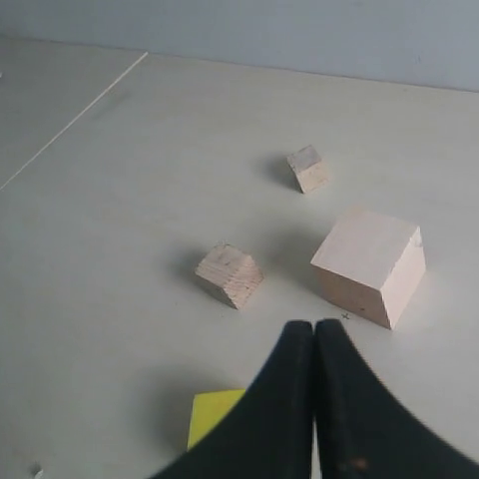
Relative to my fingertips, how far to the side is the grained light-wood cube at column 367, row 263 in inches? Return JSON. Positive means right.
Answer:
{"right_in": 2.3}
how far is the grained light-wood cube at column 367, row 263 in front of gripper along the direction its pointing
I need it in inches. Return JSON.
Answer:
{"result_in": 12.5}
